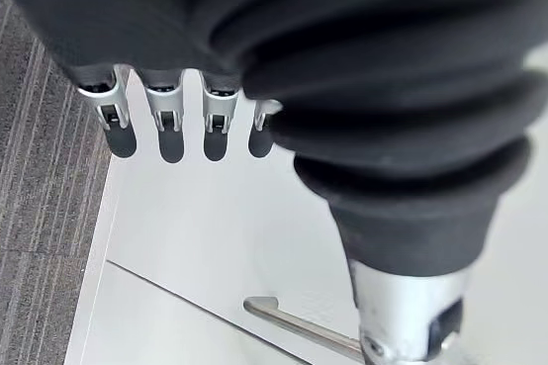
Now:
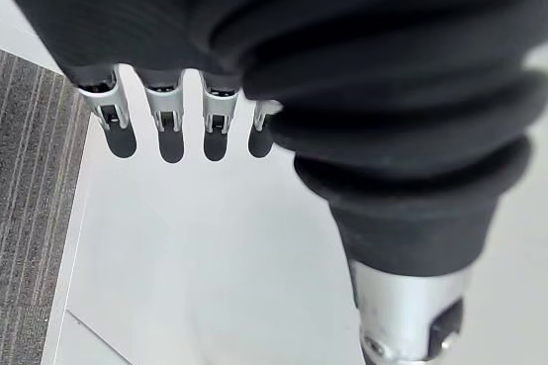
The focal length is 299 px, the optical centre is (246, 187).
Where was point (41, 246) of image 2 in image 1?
[80, 202]
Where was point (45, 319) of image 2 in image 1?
[82, 269]
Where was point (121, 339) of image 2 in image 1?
[169, 281]
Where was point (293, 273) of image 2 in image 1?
hidden
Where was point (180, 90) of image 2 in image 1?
on the gripper
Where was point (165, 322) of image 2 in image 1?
[217, 265]
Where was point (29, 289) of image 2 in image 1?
[68, 241]
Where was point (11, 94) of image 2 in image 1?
hidden
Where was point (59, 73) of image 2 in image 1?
hidden
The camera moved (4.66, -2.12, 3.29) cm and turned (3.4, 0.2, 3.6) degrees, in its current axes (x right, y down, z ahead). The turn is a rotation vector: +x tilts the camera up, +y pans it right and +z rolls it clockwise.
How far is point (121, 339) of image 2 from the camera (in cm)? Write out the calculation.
Same point in image 1: (169, 281)
Lens distortion: small
Corrected for the turn = (169, 281) rotated by (-3.4, -0.2, -3.6) degrees = (173, 306)
Parallax in x = 173 − 121 = 52 px
Pixels from centre = 173 − 246 = -73 px
Depth = (focal length × move right − pixels from centre × move ahead) / parallax = (299 × 4.66 − (-73) × 3.29) / 52 = (1393.34 − (-240.17)) / 52 = 1633.51 / 52 = 31.4 cm
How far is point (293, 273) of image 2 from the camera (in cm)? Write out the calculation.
Same point in image 1: hidden, so can't triangulate
Depth by eye ≈ 16.3 cm
